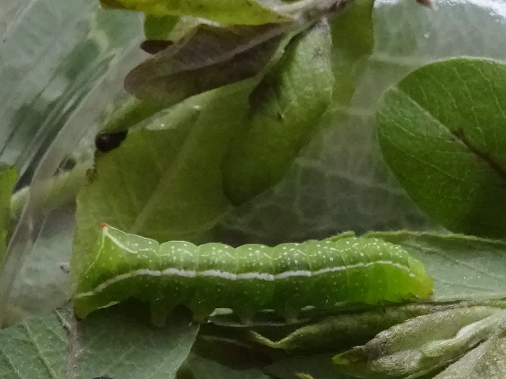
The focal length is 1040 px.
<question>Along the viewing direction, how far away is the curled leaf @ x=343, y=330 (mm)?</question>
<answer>About 103 mm from the camera.</answer>
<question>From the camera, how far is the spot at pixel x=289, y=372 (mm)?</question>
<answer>The camera is 102 mm from the spot at pixel x=289, y=372.</answer>
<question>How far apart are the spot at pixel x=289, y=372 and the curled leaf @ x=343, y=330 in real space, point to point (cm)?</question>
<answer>Roughly 0.7 cm in a straight line.</answer>
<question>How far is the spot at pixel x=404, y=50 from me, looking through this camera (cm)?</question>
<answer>Around 13.6 cm.</answer>
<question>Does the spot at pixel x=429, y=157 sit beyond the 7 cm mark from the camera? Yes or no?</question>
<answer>yes</answer>
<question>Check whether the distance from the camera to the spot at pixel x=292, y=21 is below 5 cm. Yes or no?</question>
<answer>no</answer>
